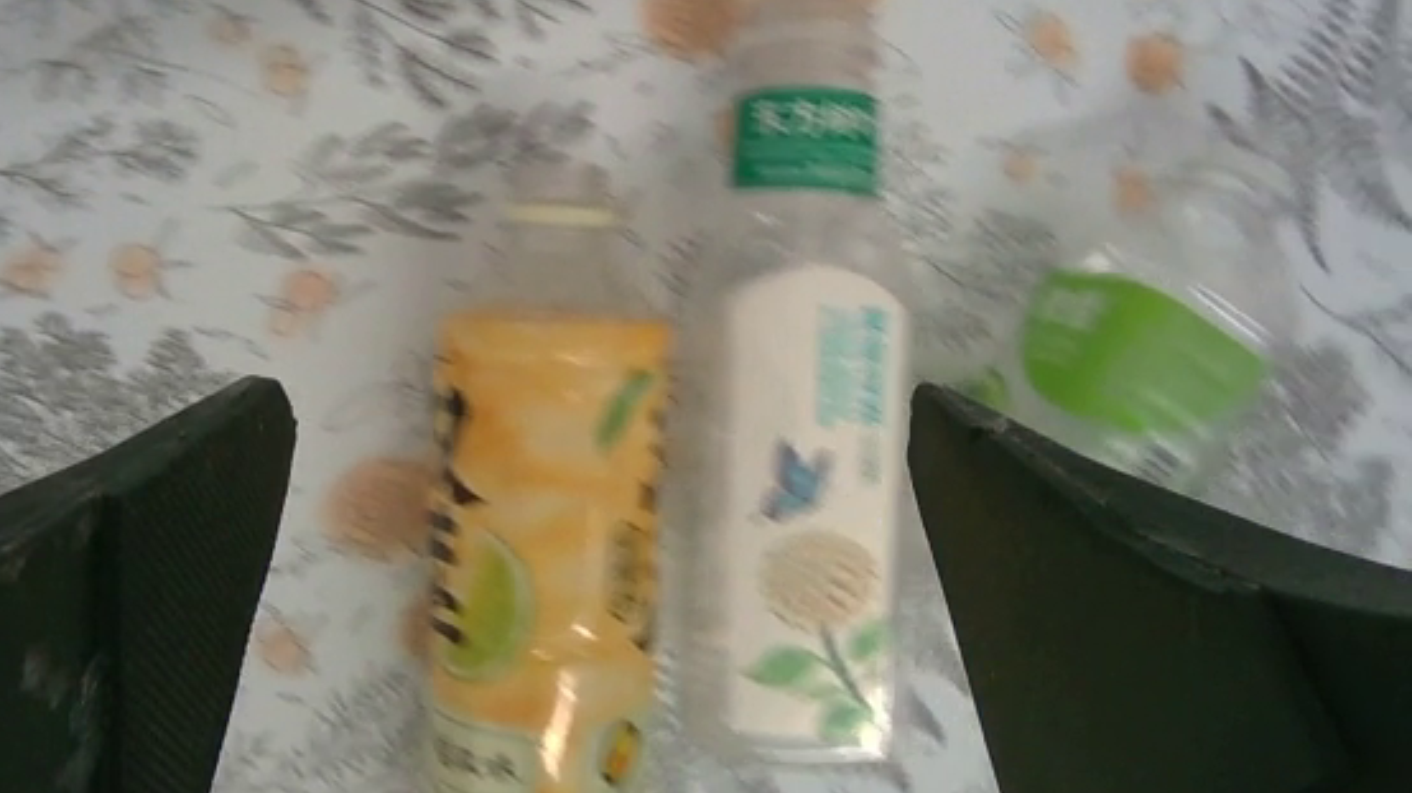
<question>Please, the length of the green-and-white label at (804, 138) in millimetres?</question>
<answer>~38 mm.</answer>
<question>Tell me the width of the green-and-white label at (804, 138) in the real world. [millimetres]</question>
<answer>~26 mm.</answer>
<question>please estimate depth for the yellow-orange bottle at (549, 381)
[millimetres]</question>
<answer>~239 mm.</answer>
